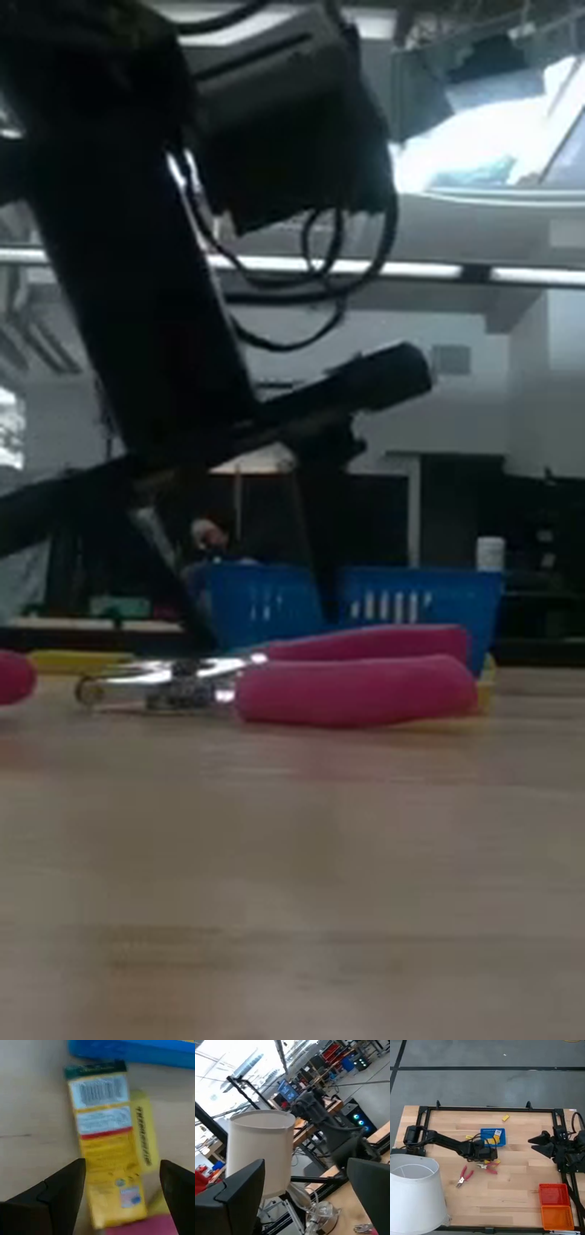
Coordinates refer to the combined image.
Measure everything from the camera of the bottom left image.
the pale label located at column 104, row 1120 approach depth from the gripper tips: 1 centimeter.
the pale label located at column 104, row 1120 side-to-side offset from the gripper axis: 1 centimeter left.
